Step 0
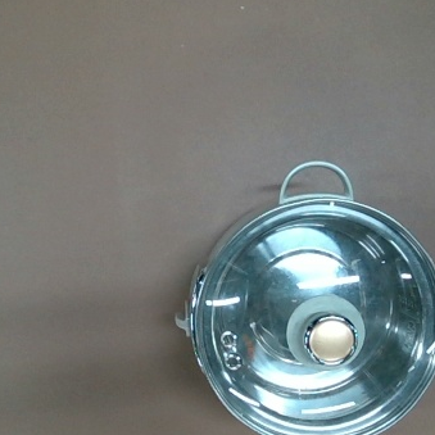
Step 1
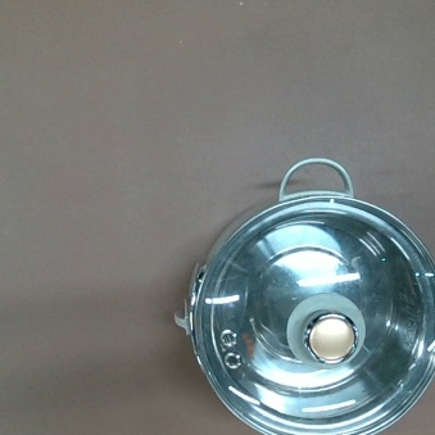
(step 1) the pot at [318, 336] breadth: 0.238 metres
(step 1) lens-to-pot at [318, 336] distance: 0.413 metres
